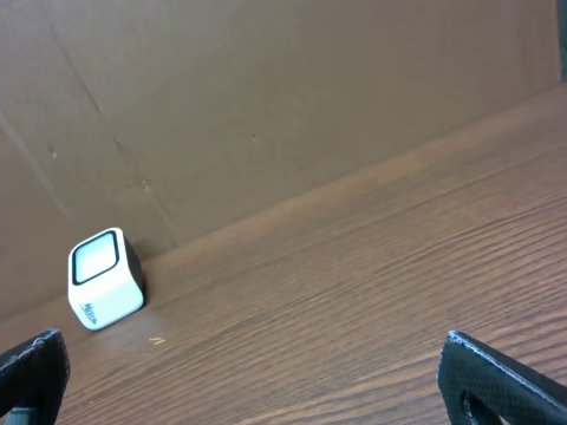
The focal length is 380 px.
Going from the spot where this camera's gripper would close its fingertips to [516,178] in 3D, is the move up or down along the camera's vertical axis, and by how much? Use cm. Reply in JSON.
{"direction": "up", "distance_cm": 7.3}

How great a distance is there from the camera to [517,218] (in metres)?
0.394

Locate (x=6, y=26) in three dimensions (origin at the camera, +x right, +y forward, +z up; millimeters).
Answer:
(-382, 491, 257)

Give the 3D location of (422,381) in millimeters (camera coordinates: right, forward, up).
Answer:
(98, 281, -121)

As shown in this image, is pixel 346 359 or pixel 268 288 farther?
pixel 268 288

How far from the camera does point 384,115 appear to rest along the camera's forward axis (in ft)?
2.011

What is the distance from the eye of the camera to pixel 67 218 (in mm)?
616

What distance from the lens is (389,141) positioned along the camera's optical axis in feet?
2.067

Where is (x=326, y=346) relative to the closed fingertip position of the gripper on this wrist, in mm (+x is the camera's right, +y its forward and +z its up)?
(45, 246, -83)

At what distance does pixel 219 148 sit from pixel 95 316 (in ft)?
0.998

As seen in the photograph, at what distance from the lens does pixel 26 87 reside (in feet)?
1.726

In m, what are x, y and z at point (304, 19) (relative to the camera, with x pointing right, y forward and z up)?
(0.028, 0.543, 0.273)

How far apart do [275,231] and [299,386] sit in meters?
0.274

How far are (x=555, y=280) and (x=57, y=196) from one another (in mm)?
653

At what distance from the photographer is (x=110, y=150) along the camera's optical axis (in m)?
0.580

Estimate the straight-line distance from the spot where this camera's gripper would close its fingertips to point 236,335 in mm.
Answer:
318

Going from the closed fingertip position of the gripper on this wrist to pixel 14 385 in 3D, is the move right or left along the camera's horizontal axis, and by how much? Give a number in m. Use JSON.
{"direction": "left", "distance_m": 0.044}

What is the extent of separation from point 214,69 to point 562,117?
478 mm

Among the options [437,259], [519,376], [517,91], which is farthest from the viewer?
[517,91]

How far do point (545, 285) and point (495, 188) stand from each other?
0.165 meters

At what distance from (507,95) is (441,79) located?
0.374 feet

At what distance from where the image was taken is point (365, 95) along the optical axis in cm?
59.7

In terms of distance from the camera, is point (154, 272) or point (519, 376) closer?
point (519, 376)

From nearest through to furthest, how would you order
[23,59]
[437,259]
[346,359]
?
[346,359] → [437,259] → [23,59]

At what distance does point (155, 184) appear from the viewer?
0.611 meters

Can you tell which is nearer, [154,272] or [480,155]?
[480,155]

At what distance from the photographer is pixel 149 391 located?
370 millimetres
